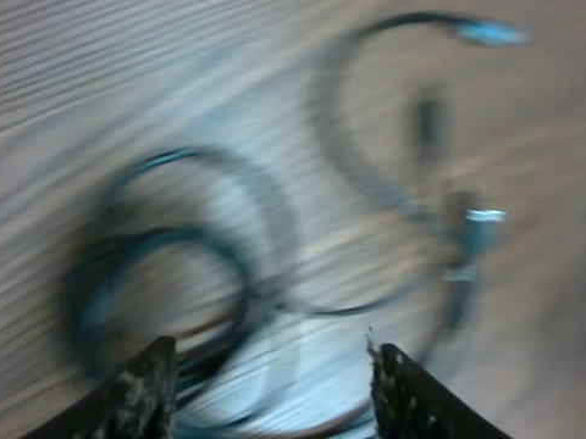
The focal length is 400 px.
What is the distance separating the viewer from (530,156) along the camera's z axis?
28.0cm

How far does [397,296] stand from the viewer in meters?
0.259

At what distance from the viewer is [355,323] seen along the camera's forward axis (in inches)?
9.93

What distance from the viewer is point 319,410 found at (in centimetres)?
24.9

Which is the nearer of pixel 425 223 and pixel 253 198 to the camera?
pixel 253 198

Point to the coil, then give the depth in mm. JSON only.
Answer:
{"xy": [165, 287], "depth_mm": 218}

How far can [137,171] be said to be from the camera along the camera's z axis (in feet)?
0.687

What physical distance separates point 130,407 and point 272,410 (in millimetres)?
196

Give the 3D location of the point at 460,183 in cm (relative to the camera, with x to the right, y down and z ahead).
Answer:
(11.1, -2.4, 26.6)

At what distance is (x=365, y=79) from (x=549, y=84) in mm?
142

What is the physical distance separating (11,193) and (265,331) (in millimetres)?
154

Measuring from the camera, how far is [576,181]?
293mm

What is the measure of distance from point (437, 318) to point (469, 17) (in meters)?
0.199

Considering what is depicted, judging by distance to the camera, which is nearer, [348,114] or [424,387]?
[424,387]

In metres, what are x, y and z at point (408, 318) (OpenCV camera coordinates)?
(0.075, 0.065, 0.262)

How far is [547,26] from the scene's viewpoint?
27.6cm

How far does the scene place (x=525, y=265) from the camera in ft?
0.938

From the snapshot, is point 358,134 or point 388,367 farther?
point 358,134
